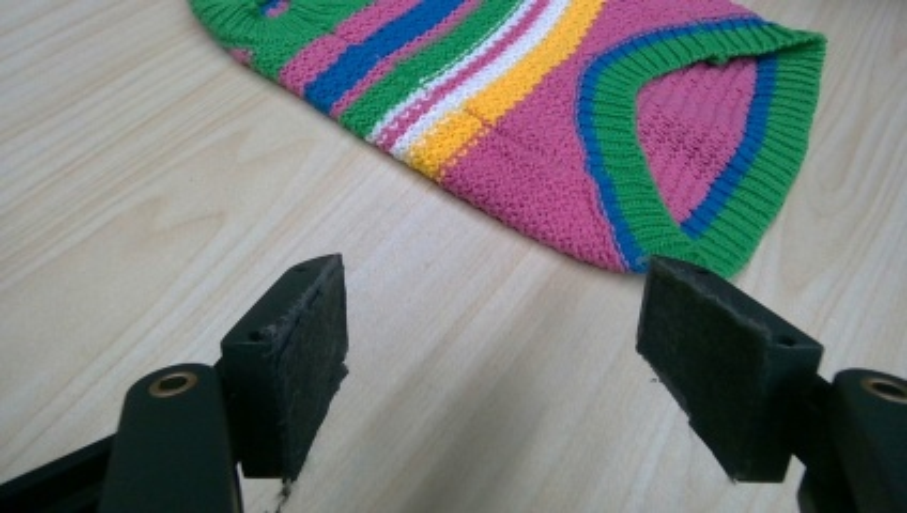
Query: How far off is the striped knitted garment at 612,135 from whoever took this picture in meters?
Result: ~0.173 m
